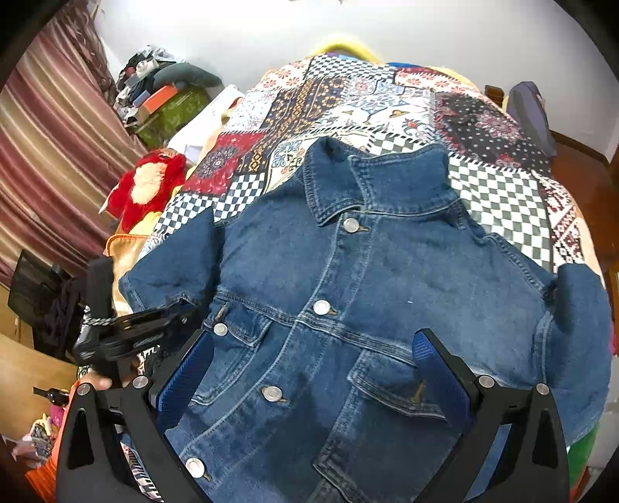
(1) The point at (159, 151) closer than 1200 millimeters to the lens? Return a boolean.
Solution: true
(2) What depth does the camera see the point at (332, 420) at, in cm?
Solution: around 17.1 centimeters
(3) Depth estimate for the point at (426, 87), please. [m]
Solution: around 0.412 meters
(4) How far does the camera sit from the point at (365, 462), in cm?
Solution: around 13.2 centimeters
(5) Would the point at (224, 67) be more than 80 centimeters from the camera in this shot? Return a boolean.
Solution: true
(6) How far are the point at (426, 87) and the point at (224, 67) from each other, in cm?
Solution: around 148.3 centimeters
